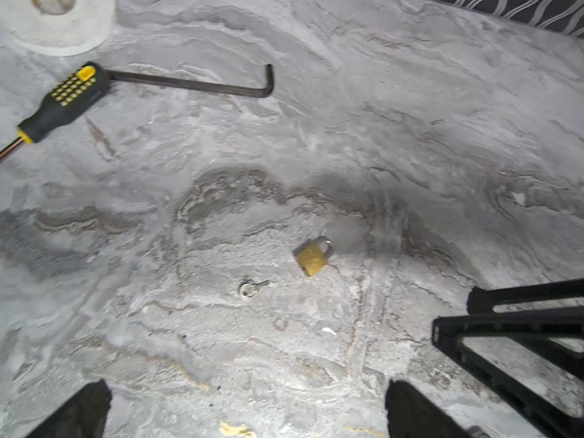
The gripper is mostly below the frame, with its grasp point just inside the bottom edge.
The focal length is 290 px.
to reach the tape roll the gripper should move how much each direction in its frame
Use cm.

left: 19.1 cm, up: 12.7 cm and forward: 28.9 cm

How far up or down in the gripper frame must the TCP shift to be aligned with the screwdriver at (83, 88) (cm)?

up: 8.2 cm

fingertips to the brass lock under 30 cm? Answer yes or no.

yes

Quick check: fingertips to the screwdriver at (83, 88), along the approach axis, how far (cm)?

23.7 cm

